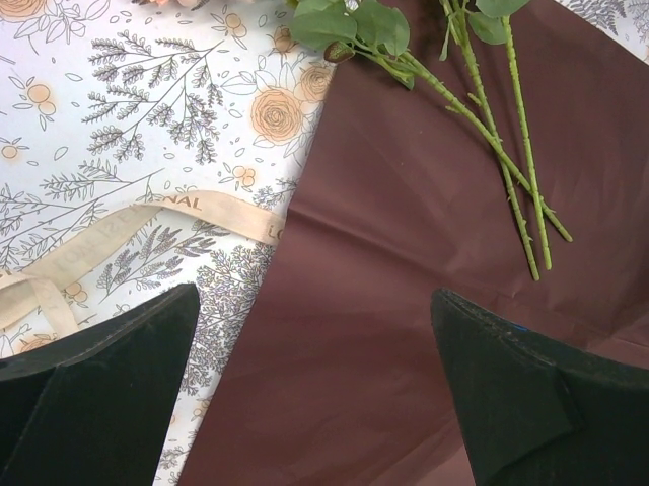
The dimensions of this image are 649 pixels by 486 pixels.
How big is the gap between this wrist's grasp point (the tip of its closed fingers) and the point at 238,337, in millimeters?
173

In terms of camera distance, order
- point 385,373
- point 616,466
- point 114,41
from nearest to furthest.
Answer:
point 616,466, point 114,41, point 385,373

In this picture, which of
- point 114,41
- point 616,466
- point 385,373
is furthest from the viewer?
point 385,373

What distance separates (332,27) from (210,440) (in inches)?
12.61

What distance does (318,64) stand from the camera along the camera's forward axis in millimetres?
302

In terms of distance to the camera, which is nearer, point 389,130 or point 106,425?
point 106,425

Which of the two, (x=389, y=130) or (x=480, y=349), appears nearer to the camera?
(x=480, y=349)

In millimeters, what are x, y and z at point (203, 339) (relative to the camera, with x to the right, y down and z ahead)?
(-86, 71, 301)

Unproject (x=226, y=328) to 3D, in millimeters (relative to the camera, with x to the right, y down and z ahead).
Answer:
(-69, 63, 306)

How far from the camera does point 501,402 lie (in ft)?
0.30

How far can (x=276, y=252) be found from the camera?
0.992ft

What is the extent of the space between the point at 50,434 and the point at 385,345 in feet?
0.97

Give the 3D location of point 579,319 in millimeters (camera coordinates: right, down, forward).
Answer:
(265, 73, 397)

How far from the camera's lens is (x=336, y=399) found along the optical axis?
0.33 metres

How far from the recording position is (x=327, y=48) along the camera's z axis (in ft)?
0.93

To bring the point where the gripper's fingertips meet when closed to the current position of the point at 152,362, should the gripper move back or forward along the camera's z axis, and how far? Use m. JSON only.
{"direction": "back", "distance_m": 0.040}

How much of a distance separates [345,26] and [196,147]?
0.14 m

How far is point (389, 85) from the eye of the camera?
0.32 m

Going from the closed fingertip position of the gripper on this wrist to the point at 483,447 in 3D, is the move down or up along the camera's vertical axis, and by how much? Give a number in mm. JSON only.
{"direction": "down", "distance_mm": 34}

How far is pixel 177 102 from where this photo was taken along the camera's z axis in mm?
279

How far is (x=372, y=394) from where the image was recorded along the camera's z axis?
13.44 inches

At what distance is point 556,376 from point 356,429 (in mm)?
301

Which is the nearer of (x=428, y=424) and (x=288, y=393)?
(x=288, y=393)

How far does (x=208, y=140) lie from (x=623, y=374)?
0.896 ft

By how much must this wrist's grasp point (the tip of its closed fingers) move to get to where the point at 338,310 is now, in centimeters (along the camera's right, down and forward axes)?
(1.9, 3.3, 17.3)

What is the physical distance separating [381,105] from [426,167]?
2.49 inches

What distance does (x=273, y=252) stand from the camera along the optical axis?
0.31m
